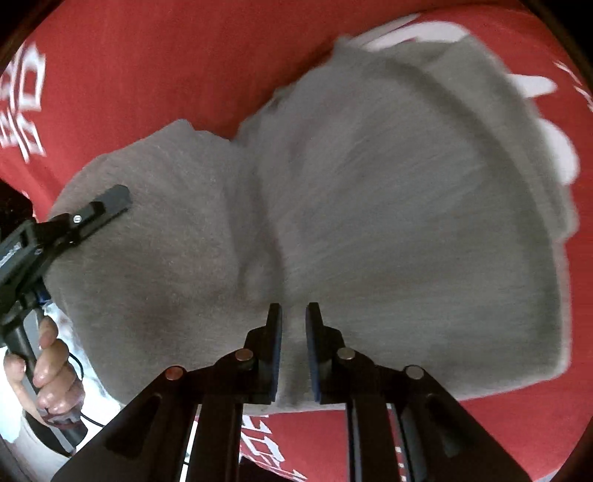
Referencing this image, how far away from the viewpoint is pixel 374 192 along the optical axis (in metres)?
0.151

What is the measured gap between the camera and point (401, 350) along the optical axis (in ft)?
0.386

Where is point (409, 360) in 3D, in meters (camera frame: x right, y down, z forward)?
(0.072, 0.069, 0.113)

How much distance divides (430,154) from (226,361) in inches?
6.72

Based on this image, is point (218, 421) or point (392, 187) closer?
point (218, 421)

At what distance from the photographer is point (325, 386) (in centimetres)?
6.9

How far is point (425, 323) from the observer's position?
0.116 m

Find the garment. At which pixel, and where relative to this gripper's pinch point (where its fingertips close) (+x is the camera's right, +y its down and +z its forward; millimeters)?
(371, 223), offset (54, -53, 21)

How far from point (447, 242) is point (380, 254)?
0.047 meters

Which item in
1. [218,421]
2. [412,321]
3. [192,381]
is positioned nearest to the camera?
[218,421]

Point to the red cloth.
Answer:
[148,63]

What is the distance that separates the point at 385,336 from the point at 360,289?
36 mm

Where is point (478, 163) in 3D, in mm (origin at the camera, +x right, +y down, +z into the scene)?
(129, -58, 110)

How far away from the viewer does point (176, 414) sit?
0.172ft

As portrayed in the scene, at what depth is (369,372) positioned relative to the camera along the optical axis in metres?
0.069

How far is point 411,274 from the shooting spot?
0.130 m

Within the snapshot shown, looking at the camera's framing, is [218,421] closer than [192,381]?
Yes

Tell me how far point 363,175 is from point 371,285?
0.079m

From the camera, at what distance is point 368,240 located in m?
0.150
